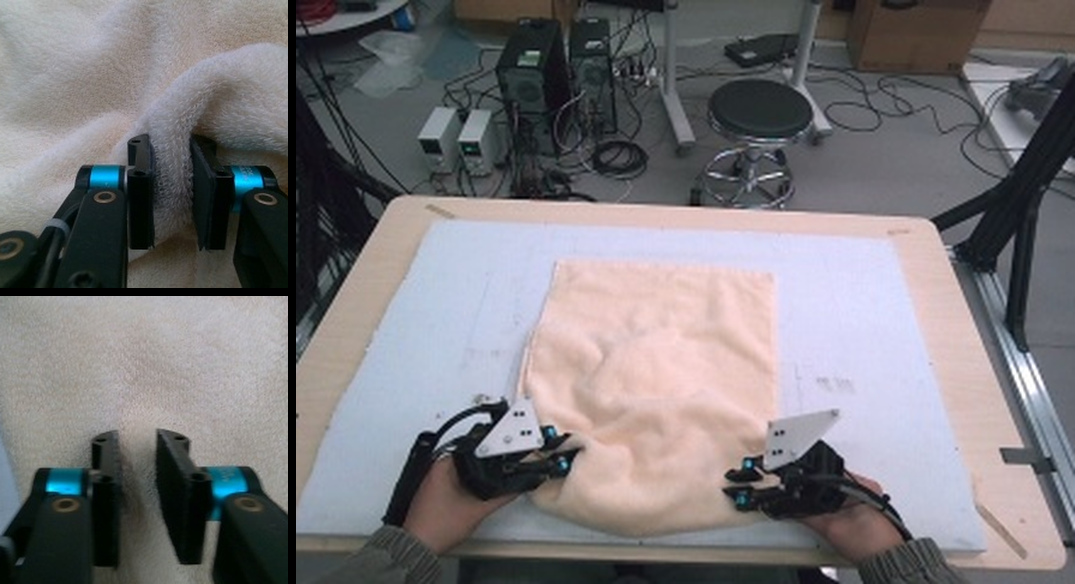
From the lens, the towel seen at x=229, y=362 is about 15.6 cm away.
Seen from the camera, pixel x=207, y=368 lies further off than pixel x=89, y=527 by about 9.0 cm.
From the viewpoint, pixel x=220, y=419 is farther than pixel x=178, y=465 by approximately 5.5 cm.
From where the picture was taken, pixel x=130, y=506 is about 10.8 cm away.
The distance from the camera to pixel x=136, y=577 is 9.9 cm.
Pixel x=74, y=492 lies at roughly 7.6 cm from the camera.
